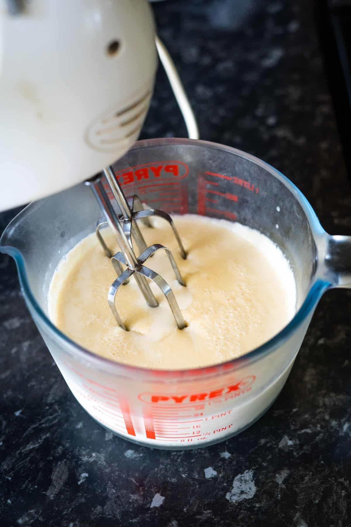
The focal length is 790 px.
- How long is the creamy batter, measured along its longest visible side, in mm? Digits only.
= 137
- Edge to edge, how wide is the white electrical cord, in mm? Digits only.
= 7
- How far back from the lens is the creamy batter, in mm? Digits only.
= 440
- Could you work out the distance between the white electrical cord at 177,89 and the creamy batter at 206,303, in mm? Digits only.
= 169
